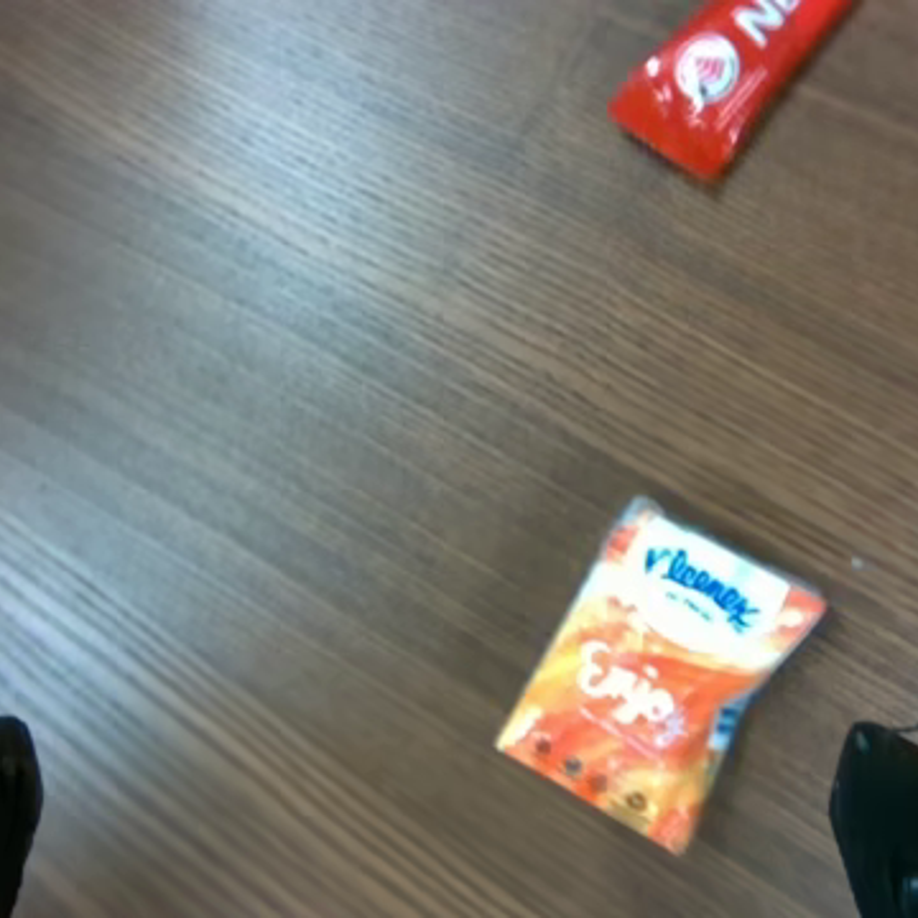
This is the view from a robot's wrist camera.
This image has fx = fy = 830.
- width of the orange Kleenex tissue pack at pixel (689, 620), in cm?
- 5 cm
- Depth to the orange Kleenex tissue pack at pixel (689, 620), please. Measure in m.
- 0.20 m
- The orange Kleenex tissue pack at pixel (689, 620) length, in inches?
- 3 in
